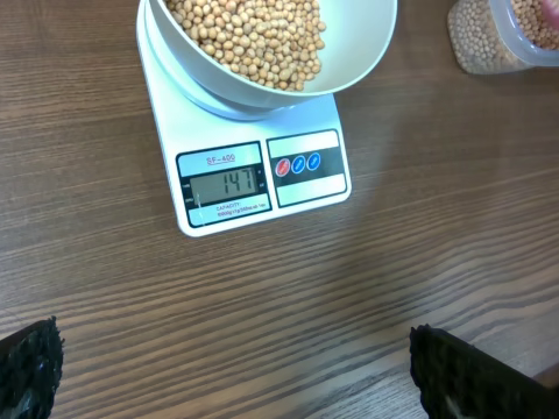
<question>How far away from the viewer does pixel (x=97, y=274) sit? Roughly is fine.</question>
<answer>Close to 0.25 metres.</answer>
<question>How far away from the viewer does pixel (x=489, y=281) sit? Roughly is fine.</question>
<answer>Close to 0.41 metres.</answer>
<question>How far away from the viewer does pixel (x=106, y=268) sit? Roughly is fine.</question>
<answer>Close to 0.26 metres.</answer>
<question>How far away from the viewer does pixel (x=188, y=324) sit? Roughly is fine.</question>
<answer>Close to 0.28 metres.</answer>
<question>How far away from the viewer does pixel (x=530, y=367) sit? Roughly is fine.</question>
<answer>Close to 0.41 metres.</answer>
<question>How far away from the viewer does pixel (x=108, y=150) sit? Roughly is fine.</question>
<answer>Close to 0.27 metres.</answer>
